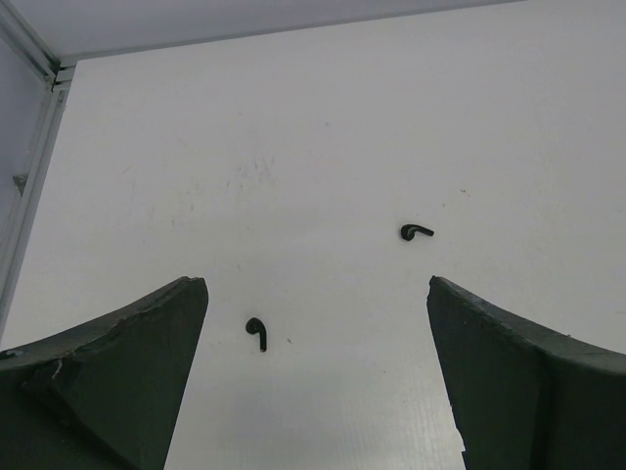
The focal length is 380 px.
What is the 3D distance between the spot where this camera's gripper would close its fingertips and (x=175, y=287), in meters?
0.051

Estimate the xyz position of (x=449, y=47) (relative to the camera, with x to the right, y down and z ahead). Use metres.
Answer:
(0.177, -0.249, 0.495)

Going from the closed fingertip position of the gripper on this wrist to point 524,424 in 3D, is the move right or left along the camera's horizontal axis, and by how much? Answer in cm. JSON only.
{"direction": "right", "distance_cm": 4.4}

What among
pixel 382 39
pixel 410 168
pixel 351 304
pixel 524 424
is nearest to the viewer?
pixel 524 424

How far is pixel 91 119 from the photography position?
0.497 metres

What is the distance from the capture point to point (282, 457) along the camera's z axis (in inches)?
12.31

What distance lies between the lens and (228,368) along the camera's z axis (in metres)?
0.347

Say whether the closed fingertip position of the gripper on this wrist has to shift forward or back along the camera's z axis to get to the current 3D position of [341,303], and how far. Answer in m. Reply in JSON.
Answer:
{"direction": "forward", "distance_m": 0.214}

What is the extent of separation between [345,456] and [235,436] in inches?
3.70

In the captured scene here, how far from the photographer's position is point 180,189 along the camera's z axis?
0.436 metres

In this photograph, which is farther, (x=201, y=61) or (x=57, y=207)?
(x=201, y=61)

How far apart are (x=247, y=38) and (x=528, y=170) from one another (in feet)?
1.333

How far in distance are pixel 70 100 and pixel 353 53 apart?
1.272 feet

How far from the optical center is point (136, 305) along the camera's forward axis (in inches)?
4.37

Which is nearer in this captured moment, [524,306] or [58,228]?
[524,306]

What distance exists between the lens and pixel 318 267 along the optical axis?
38.1cm

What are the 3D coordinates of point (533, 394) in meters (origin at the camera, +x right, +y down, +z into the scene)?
(0.044, 0.031, 0.076)

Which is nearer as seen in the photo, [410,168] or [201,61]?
[410,168]

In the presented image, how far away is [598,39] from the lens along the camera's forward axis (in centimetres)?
47.9

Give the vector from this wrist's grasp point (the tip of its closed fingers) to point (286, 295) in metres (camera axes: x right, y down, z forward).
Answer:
(-0.026, 0.036, 0.222)

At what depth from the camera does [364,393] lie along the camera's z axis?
328mm

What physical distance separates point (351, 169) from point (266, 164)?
9.7cm

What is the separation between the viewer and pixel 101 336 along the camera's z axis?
0.087 meters

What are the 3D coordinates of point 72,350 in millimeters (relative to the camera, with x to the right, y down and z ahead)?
(-49, 22, 77)

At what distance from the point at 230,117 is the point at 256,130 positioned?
0.043 meters

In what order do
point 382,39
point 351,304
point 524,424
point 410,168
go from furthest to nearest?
1. point 382,39
2. point 410,168
3. point 351,304
4. point 524,424

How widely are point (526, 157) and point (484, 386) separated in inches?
15.32
